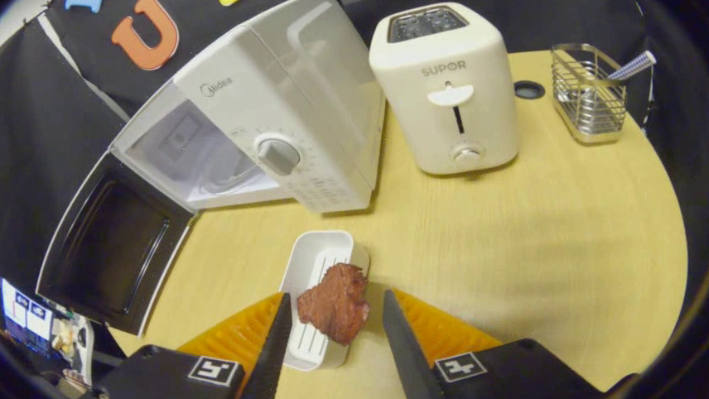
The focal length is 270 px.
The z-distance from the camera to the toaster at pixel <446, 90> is 7.7 inches.
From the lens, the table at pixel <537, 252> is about 8.0 inches away.
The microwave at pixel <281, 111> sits 7.5 inches from the camera.
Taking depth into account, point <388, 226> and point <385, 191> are 2.1 inches apart.
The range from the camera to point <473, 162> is 10.3 inches.
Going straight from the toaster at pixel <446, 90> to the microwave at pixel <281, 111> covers 5.4 inches.
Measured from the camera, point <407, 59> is 7.3 inches away.
